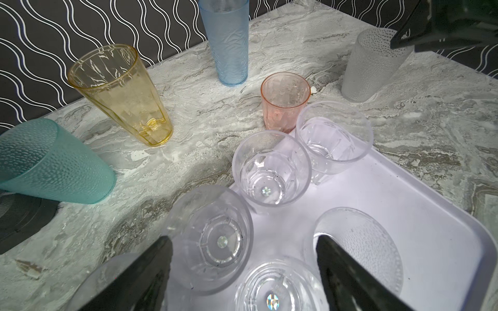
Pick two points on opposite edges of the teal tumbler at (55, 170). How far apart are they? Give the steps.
Real span ≈ 8.6 cm
Edge pixels: (50, 199), (63, 128)
Span in the image = √((63 − 50)² + (199 − 128)²) = 72 px
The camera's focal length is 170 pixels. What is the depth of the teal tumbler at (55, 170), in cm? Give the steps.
Depth = focal length × real span / span in the image = 170 × 8.6 / 72 = 20.3 cm
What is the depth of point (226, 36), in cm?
28.7
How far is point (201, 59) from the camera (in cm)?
43.8
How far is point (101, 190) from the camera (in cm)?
26.0
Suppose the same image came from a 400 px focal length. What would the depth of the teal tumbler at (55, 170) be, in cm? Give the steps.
Depth = focal length × real span / span in the image = 400 × 8.6 / 72 = 47.8 cm
